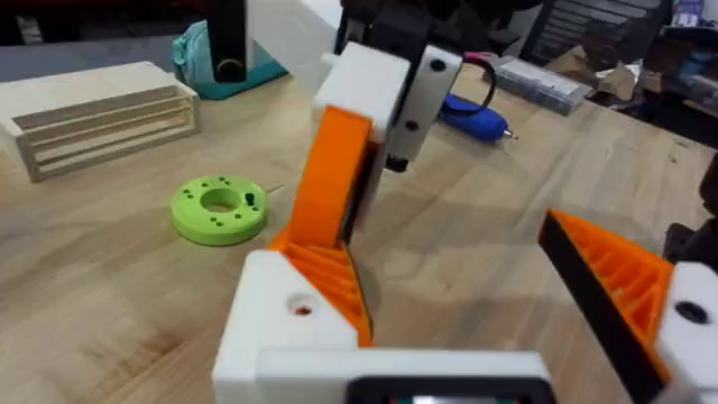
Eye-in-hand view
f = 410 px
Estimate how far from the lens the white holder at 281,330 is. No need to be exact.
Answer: 5 in
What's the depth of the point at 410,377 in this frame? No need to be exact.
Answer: 4 in
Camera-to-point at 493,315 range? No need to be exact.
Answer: 14 in
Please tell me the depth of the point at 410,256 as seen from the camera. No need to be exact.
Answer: 16 in
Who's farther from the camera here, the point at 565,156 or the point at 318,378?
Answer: The point at 565,156
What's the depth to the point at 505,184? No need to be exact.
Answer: 21 in
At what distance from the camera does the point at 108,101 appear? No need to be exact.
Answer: 17 in
